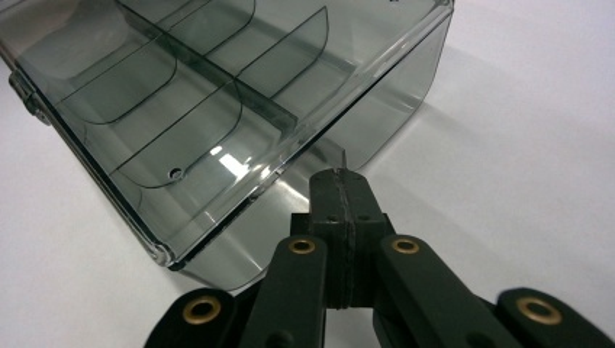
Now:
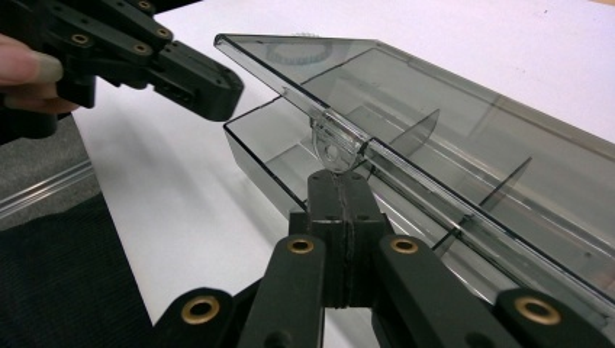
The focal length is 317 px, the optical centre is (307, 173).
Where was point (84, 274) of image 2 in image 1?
out of view
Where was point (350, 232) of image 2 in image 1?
on the gripper
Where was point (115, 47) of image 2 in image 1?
out of view
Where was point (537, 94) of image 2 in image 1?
out of view
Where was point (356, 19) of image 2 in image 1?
out of view
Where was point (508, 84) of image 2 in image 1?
out of view
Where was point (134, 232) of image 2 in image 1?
out of view
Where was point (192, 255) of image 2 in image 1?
out of view
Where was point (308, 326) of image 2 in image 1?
on the gripper
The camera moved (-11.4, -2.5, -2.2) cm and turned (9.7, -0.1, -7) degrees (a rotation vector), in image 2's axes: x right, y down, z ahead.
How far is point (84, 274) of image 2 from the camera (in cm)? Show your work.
Same point in image 1: out of view, so can't triangulate
Depth by eye ≈ 23.9 cm
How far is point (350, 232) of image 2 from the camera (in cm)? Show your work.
Same point in image 1: it moves with the camera, so can't triangulate
Depth by eye ≈ 7.5 cm
